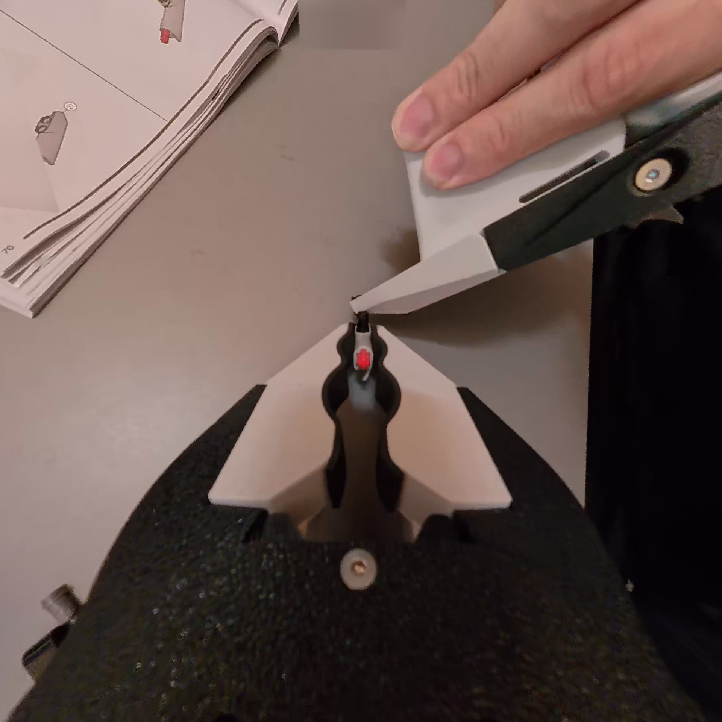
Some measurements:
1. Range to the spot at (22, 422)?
Maybe 0.11 meters.
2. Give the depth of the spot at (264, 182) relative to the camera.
Depth: 0.16 meters.
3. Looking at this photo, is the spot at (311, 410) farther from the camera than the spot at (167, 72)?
nope
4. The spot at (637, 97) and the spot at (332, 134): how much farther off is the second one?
0.11 meters.
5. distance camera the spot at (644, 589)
Close to 0.23 meters.
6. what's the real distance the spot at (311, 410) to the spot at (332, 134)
They're about 0.17 meters apart.
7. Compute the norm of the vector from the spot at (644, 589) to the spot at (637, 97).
Roughly 0.33 meters.
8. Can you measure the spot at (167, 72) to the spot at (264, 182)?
My estimate is 0.06 meters.
